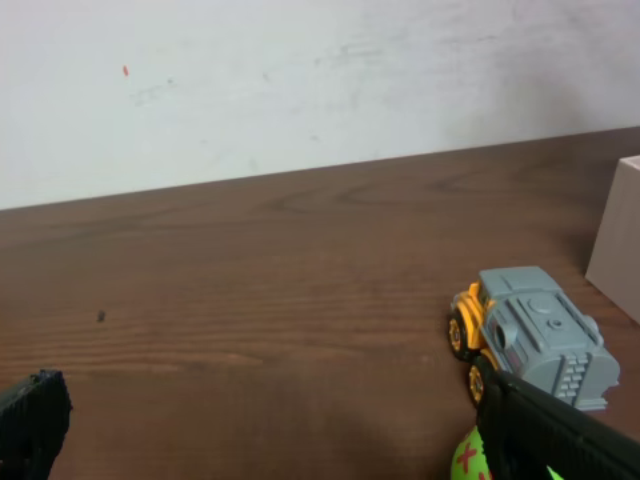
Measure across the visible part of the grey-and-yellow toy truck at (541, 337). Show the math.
Actual size ≈ 9.6 cm
Opposite edges: (448, 330), (603, 342)
Size in the image = sqrt((603 - 448)^2 + (342 - 330)^2) = 155 px
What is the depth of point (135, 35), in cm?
51.1
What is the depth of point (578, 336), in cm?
21.3
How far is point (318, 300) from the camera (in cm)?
37.0
